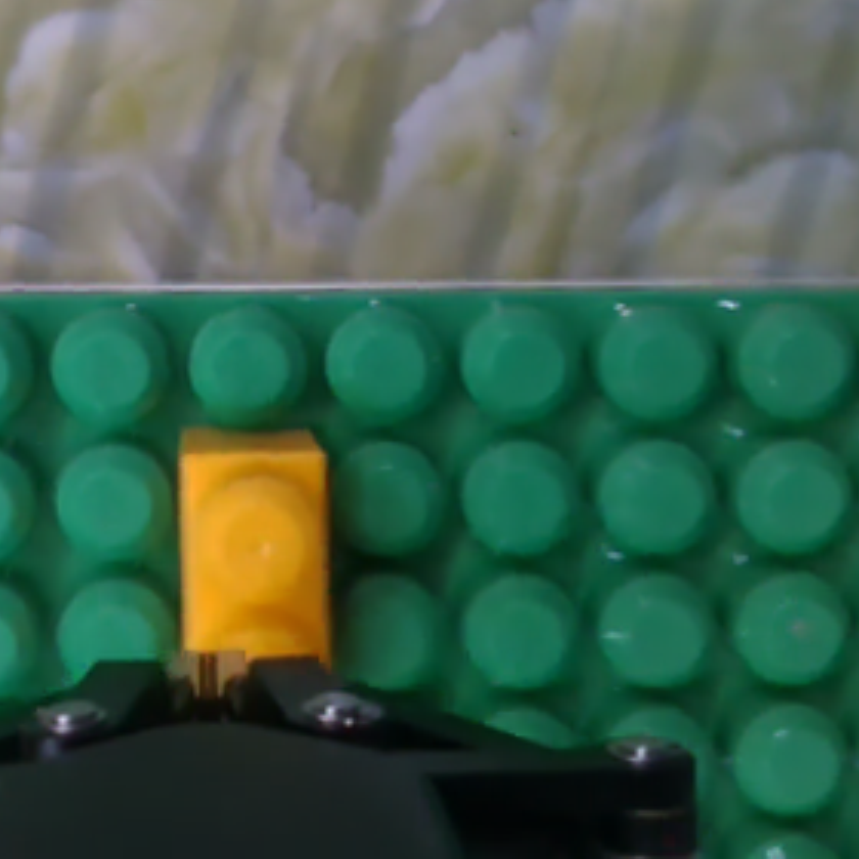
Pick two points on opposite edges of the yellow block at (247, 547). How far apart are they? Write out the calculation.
True span: about 3.1 cm
Opposite edges: (182, 547), (326, 547)
Span in pixels = 326 - 182 = 144 px
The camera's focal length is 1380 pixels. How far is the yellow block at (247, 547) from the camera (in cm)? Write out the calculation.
Depth = focal length * true span / span in pixels = 1380 * 3.1 / 144 = 29.7 cm
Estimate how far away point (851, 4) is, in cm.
38.0
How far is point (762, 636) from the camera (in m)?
0.33
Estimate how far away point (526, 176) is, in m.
0.38
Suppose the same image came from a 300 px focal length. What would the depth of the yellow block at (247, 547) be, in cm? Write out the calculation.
Depth = focal length * true span / span in pixels = 300 * 3.1 / 144 = 6.5 cm
